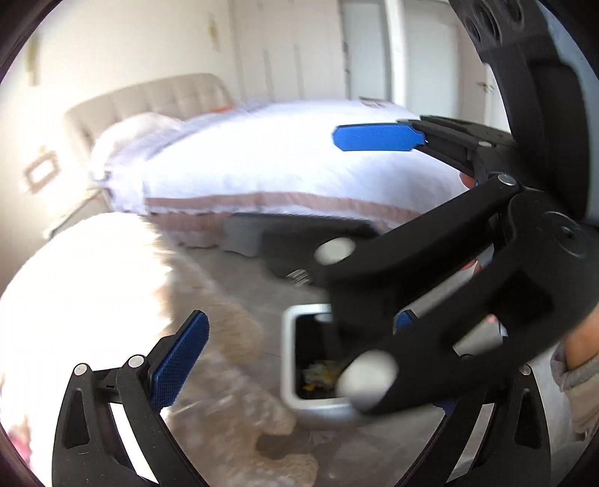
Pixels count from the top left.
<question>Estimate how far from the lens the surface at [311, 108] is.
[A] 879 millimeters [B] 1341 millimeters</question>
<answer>B</answer>
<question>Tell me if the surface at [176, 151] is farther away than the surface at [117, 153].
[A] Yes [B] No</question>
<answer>B</answer>
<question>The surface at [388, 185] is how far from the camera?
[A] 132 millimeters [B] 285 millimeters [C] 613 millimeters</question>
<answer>C</answer>
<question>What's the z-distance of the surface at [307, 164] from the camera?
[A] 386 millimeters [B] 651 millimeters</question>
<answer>B</answer>
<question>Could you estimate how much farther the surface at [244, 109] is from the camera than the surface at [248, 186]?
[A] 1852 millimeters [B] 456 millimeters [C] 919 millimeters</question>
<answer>C</answer>
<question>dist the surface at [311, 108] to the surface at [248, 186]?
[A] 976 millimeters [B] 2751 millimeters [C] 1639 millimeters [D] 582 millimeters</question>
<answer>A</answer>
